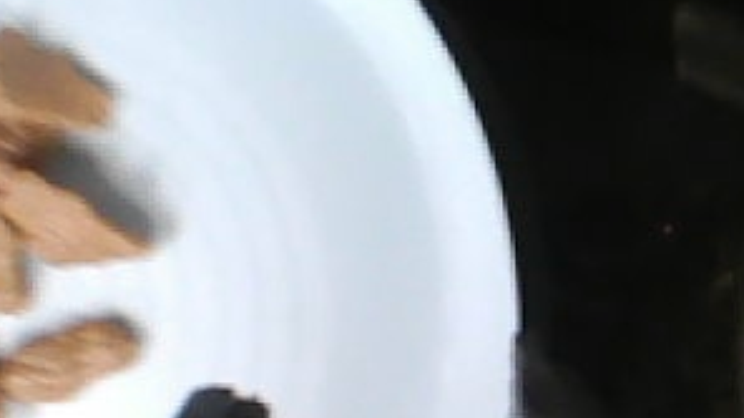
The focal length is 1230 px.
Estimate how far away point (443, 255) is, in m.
0.198
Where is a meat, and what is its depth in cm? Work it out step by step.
Pixel: (51, 368)
Edges: (2, 394), (132, 328)
Size in the image = sqrt((132 - 2)^2 + (394 - 328)^2) = 146 px
Real size: about 2.7 cm
Depth = focal length * real size / size in the image = 1230 * 2.7 / 146 = 22.7 cm
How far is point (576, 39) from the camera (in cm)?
20.9
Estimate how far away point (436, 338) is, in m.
0.200
